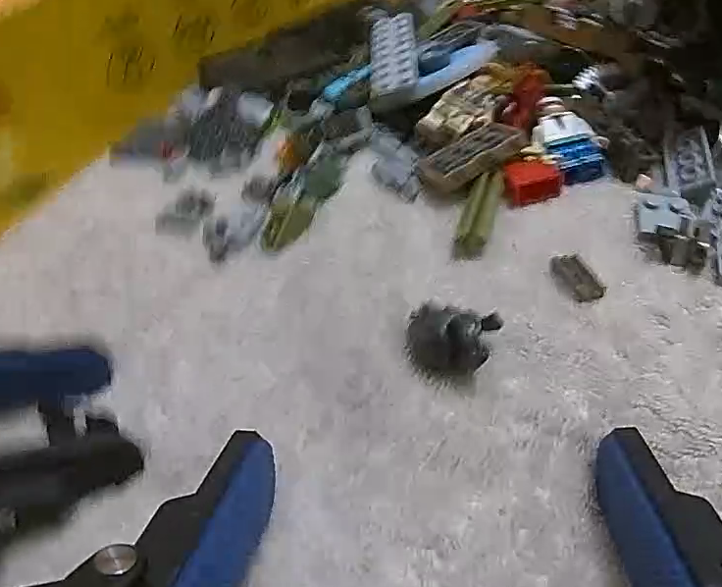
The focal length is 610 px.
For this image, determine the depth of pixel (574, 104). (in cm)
19.8 cm from the camera.
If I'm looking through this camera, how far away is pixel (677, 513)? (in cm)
Somewhere near 8.0 cm.
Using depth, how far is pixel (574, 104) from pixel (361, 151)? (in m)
approx 0.079 m
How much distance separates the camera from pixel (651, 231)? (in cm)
I'd say 15.2 cm.
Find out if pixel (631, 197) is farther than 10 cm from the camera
Yes.
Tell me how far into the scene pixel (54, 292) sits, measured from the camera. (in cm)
The depth is 19.0 cm.
